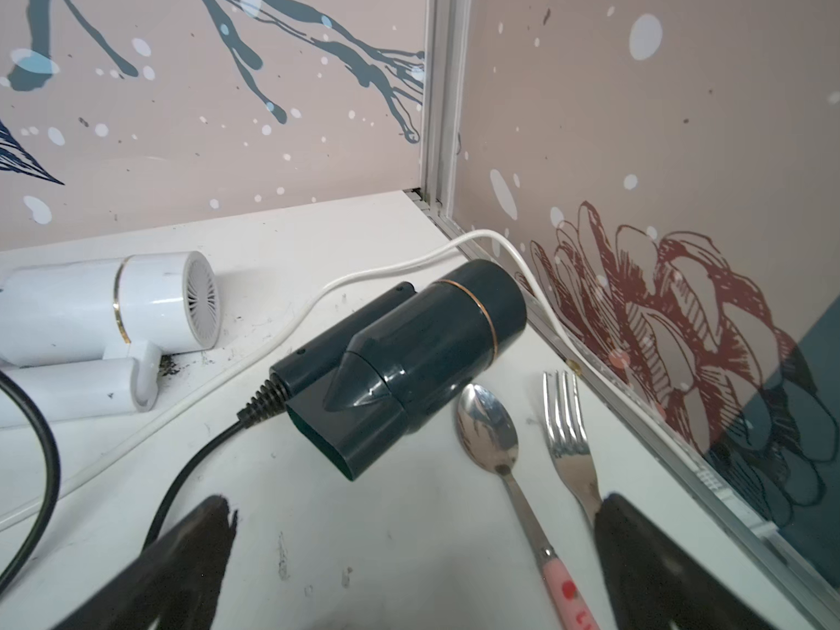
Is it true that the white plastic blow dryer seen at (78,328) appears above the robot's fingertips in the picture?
yes

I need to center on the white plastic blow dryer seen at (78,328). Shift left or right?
left

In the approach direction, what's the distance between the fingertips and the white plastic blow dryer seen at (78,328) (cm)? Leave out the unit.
13.3

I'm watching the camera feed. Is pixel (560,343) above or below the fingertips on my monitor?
above

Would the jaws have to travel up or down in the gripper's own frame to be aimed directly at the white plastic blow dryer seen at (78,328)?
down

